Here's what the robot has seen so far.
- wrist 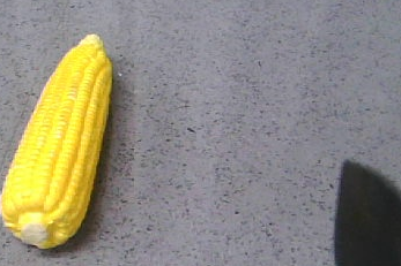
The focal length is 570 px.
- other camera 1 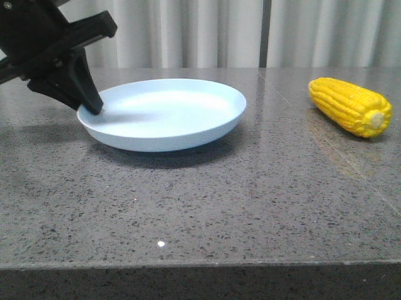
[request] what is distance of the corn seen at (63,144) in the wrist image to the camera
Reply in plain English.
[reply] The camera's distance to the corn seen at (63,144) in the wrist image comes out to 12.9 inches.
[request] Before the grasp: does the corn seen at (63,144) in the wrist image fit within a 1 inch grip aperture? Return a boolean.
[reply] False
